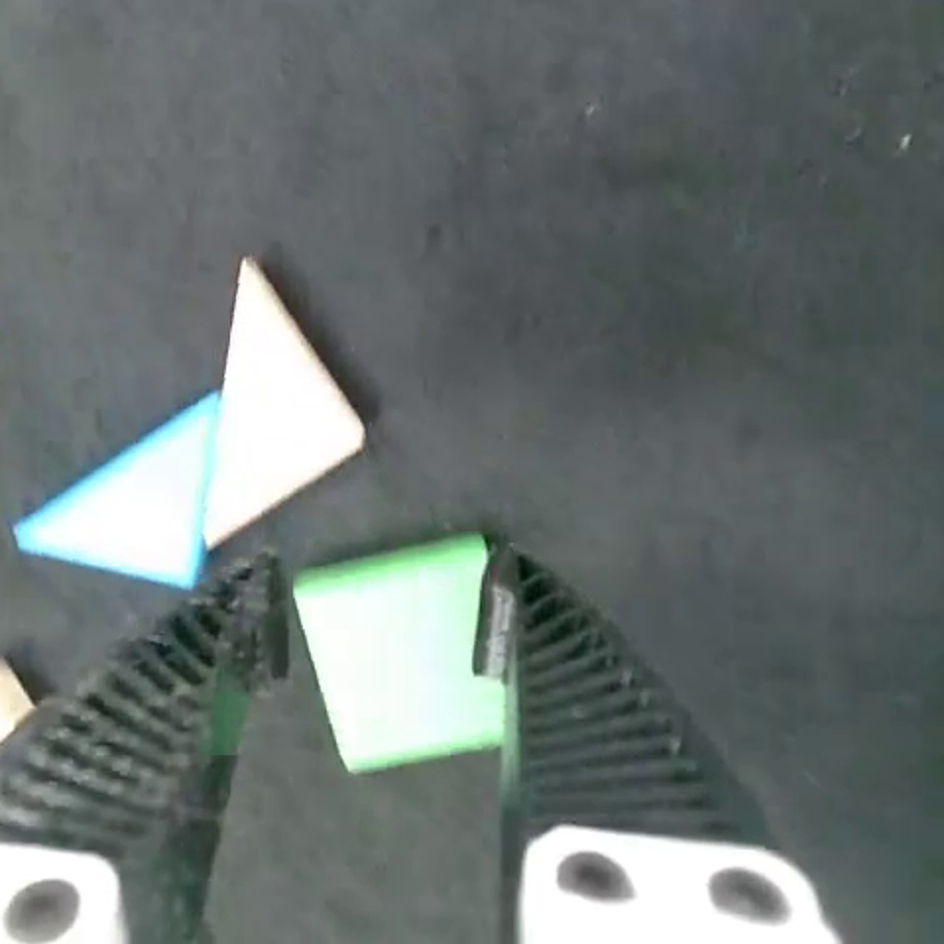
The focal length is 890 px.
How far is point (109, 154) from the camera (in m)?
0.152
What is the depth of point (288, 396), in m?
0.150
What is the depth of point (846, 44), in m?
0.135
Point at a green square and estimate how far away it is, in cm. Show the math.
Pixel: (406, 675)
Edges: (389, 553), (430, 758)
Span in the image = √((430 − 389)² + (758 − 553)²) = 209 px
Physical span ≈ 3.8 cm
Depth = focal length × physical span ÷ span in the image = 890 × 3.8 ÷ 209 = 16.2 cm
